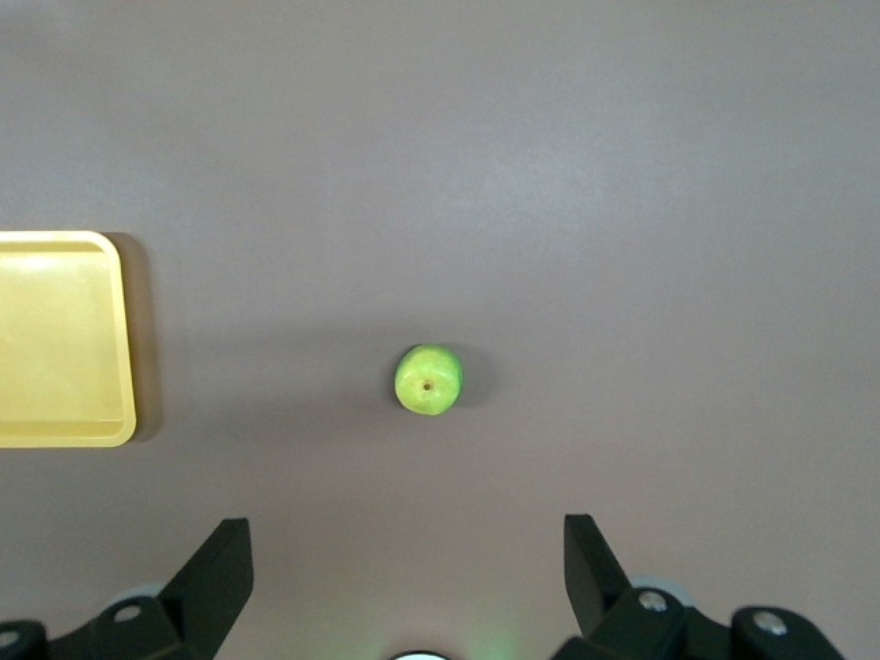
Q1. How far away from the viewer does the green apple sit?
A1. 595 mm

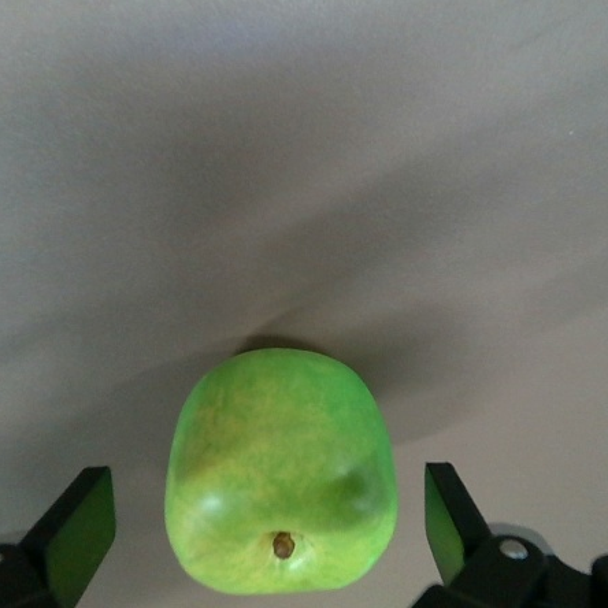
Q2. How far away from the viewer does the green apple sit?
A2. 152 mm

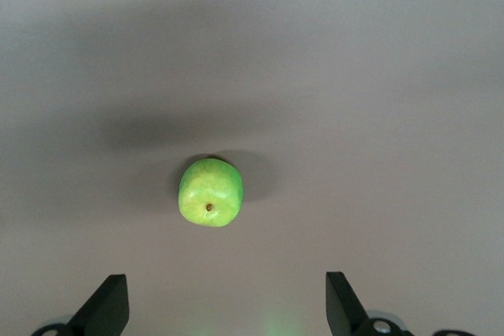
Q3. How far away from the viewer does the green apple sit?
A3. 380 mm

